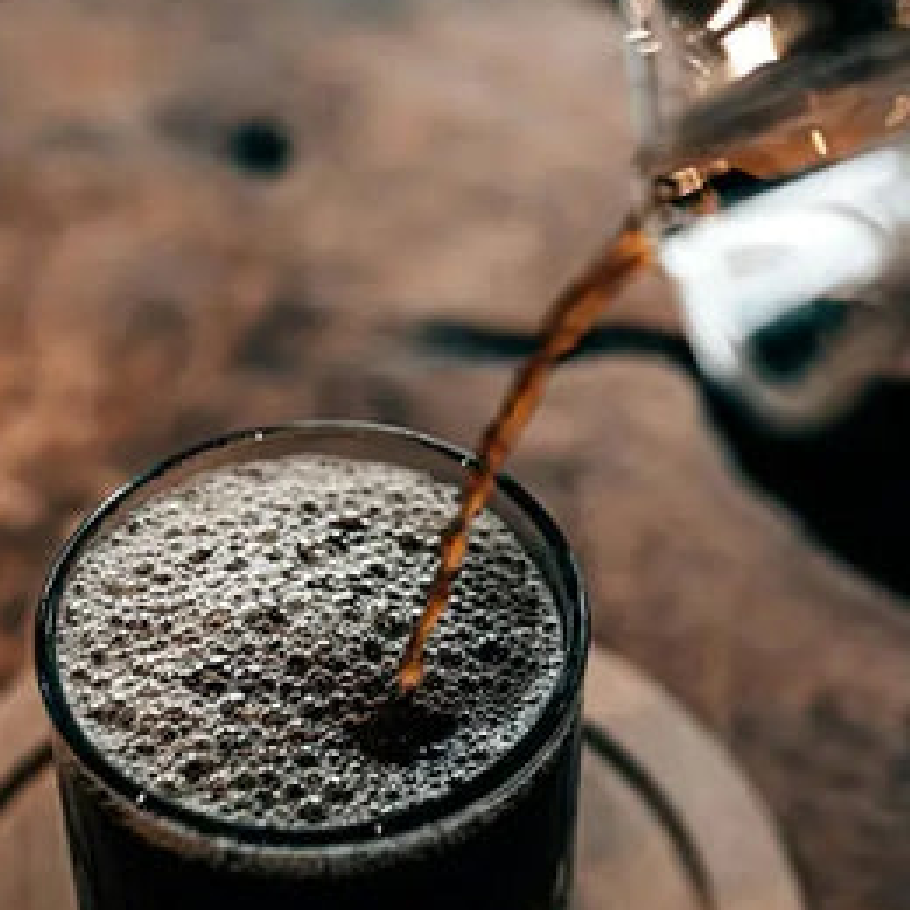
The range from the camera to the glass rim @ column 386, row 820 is 45.4 cm.
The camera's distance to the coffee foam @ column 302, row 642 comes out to 48.9 cm.
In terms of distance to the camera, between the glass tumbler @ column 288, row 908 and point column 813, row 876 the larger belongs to point column 813, row 876.
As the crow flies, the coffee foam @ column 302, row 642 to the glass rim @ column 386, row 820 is 4.5 cm.
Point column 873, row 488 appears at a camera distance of 63.0 cm.
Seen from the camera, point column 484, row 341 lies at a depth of 65.1 cm.
